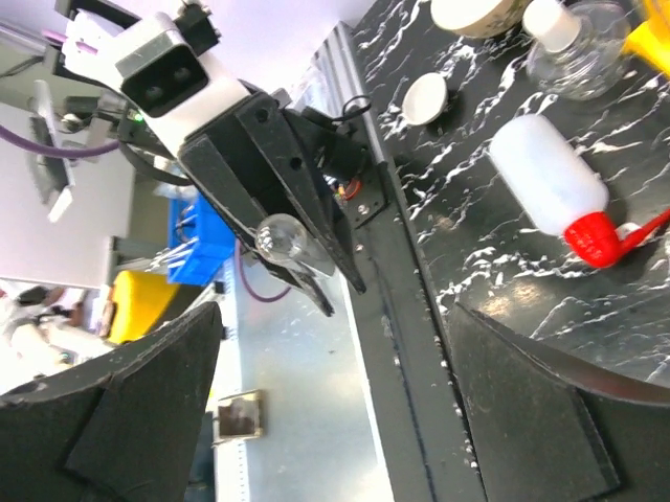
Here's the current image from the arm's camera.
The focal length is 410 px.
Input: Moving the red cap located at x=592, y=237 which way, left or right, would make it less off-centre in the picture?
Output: Left
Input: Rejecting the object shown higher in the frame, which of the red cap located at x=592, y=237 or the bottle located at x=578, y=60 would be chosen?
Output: The red cap
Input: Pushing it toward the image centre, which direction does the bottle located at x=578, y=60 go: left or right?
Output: Left
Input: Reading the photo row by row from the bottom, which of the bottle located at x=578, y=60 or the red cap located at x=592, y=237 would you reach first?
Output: The red cap
